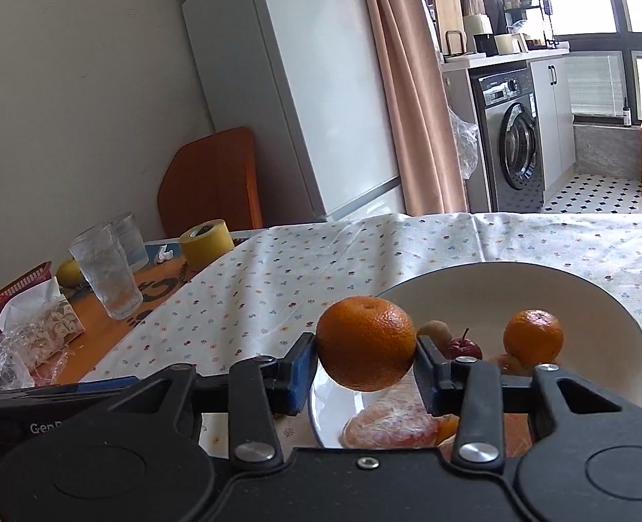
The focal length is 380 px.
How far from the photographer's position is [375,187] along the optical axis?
3.780ft

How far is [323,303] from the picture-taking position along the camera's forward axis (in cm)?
37.3

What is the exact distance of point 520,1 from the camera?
6.198 feet

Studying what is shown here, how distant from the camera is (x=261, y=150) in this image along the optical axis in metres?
1.125

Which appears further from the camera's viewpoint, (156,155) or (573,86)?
(573,86)

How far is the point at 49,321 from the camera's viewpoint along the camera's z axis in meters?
0.439

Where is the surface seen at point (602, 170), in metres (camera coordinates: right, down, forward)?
(1.907, -0.619, 2.029)

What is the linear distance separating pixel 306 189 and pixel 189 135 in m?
0.572

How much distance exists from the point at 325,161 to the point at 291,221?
8.99 inches

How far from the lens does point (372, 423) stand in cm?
19.2

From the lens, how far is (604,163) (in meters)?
1.996

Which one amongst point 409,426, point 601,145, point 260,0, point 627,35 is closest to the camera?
point 409,426

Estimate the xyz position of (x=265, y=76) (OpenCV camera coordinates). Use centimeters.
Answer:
(-16.5, -50.3, 95.7)

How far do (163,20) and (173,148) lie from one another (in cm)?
49.6

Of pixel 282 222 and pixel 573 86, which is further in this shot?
pixel 573 86

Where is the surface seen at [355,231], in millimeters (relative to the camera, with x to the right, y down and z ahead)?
(46, -39, 506)

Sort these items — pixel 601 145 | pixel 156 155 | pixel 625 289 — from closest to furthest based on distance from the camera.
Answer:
pixel 625 289 → pixel 156 155 → pixel 601 145

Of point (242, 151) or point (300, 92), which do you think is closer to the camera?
point (300, 92)

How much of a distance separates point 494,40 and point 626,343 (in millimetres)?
1880

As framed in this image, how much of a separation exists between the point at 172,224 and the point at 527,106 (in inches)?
67.79

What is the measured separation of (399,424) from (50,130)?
133.5 centimetres

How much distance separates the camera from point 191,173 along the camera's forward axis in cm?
121.7

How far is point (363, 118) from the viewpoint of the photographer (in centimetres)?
107.2
